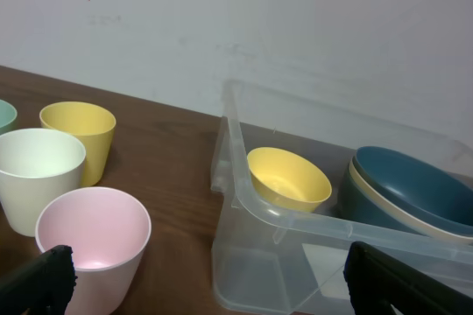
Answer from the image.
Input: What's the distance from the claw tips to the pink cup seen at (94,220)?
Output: 6.7 in
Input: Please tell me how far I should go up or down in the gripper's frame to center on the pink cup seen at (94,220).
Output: 3.1 in down
